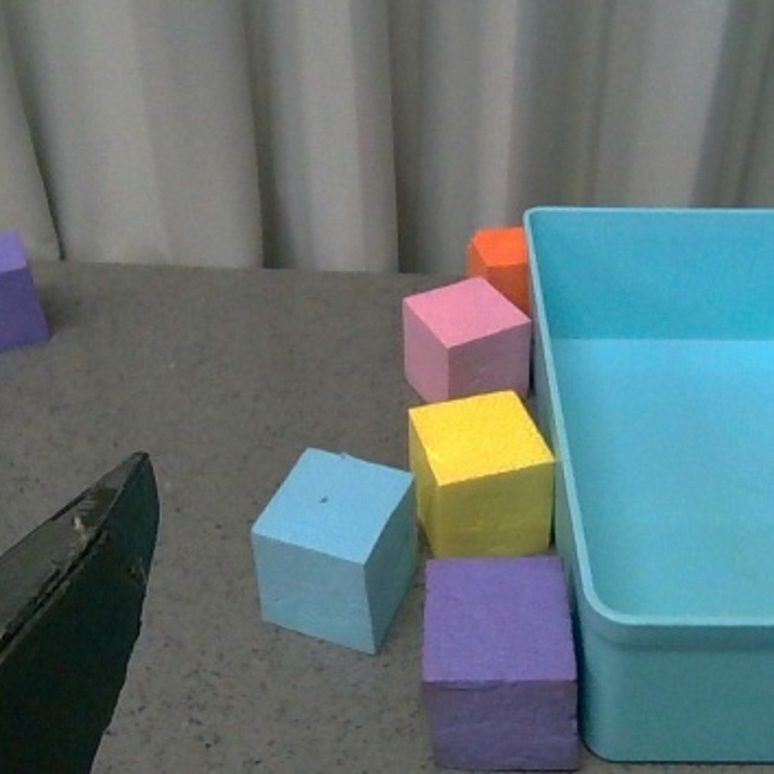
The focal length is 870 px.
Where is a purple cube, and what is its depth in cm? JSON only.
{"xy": [499, 643], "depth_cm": 33.2}
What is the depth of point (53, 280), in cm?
68.5
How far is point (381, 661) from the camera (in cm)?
39.4
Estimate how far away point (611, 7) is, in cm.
65.8
